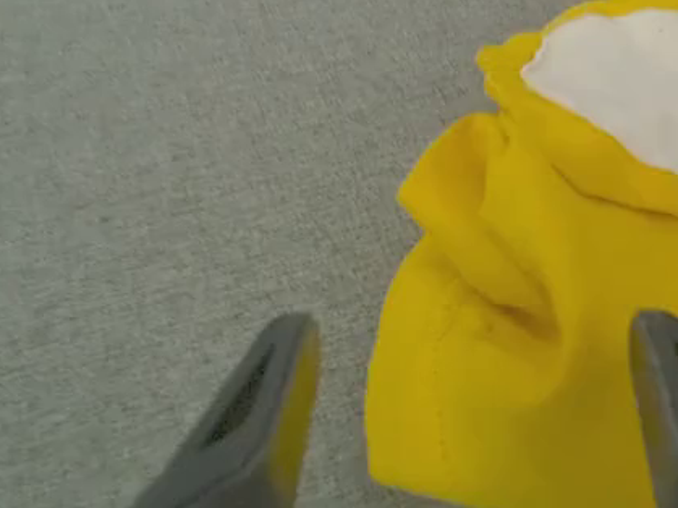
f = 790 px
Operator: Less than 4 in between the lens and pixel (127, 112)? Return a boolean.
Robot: False
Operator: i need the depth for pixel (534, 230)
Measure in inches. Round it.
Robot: 5 in
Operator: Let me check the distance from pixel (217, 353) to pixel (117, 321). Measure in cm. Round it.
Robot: 2 cm
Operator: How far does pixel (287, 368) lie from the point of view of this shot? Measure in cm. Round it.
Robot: 10 cm
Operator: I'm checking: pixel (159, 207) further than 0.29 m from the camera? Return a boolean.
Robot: False
